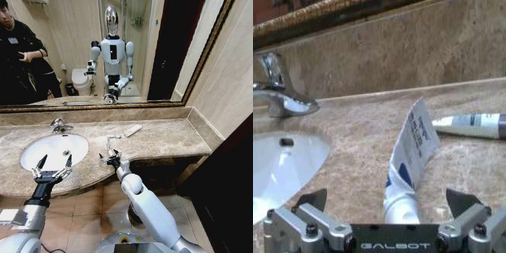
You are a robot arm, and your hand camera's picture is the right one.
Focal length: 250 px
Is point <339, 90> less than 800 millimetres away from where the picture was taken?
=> Yep
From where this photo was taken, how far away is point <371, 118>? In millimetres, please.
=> 457 millimetres, roughly.
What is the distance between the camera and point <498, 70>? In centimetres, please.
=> Somewhere near 46.0 centimetres.
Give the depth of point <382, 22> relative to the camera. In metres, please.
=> Somewhere near 0.526 metres.
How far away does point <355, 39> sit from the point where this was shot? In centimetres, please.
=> Its depth is about 56.2 centimetres.
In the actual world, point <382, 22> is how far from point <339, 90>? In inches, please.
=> Best guess: 6.7 inches.
